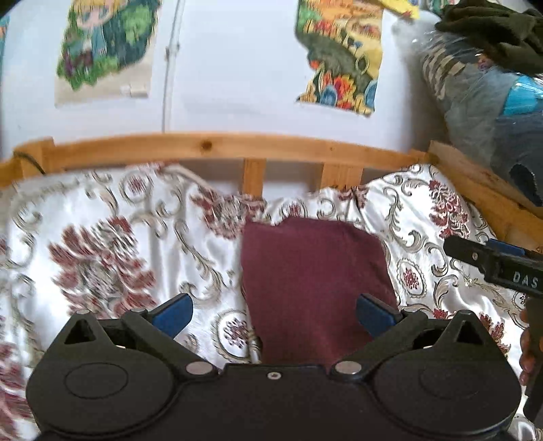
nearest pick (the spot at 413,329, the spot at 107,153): the spot at 413,329
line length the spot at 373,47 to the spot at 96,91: 70.5 centimetres
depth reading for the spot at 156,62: 42.1 centimetres
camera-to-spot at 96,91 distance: 39.9 centimetres
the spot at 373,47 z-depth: 52.3 centimetres
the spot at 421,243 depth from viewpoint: 45.2 centimetres
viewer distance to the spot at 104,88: 40.4 centimetres
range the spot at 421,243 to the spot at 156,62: 67.7 centimetres
